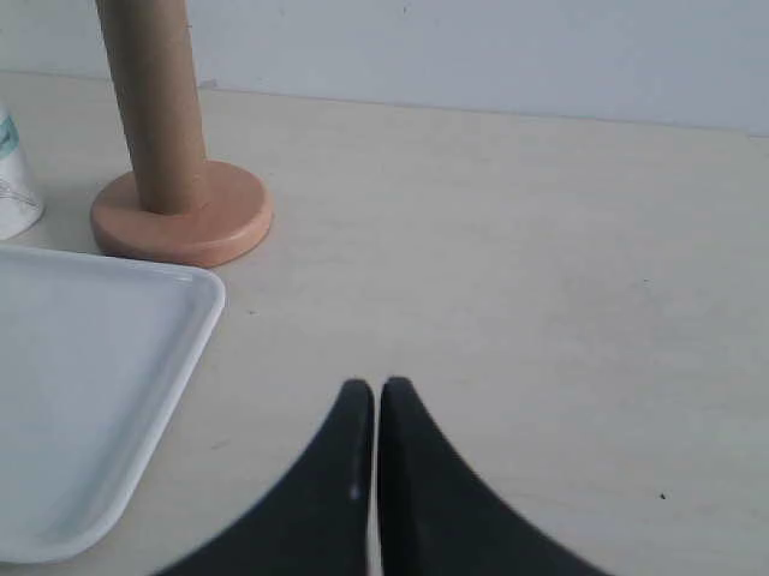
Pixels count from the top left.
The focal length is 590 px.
The tray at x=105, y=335 sits 29 centimetres from the gripper's fingertips.
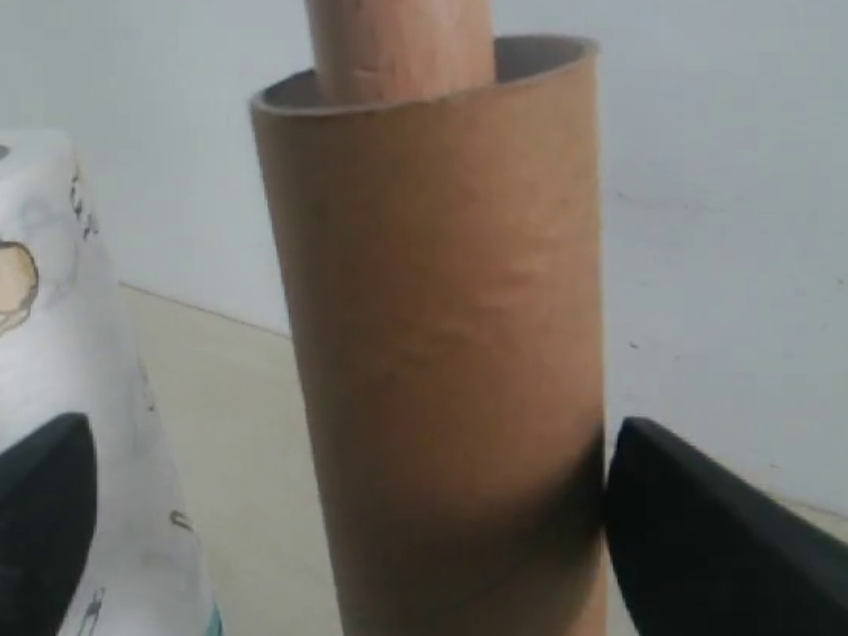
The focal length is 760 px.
The paper towel roll at x=3, y=332 sits 10 centimetres from the gripper's fingertips.
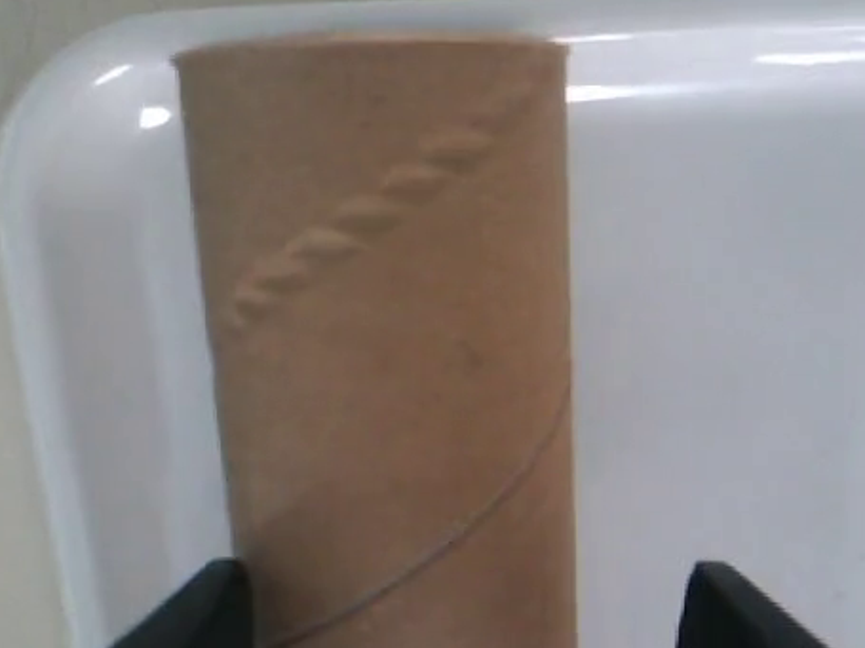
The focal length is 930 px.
The brown cardboard tube sits 6 centimetres from the gripper's fingertips.
